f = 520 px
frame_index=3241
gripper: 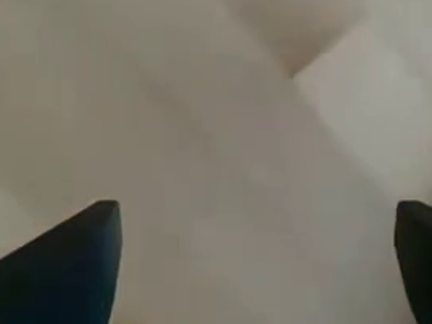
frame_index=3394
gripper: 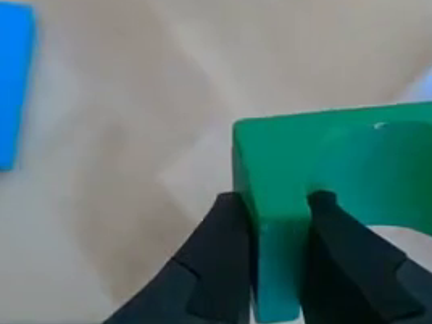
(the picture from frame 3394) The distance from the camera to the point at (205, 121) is 25.2 cm.
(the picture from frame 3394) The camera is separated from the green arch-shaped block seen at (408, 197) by 12.3 cm.
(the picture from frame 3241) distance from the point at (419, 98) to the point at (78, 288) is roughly 19.5 cm
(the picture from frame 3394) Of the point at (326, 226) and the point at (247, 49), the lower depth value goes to the point at (326, 226).
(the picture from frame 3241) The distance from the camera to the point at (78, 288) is 7.8 cm.
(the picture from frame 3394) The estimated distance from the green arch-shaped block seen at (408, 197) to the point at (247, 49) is 15.3 cm.
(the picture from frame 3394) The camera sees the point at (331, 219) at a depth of 9.2 cm.
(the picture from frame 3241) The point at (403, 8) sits 22.0 cm from the camera.
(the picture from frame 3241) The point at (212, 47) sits 23.1 cm from the camera.
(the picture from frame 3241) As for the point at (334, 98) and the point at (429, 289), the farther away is the point at (334, 98).
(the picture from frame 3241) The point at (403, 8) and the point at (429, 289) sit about 15.8 cm from each other.
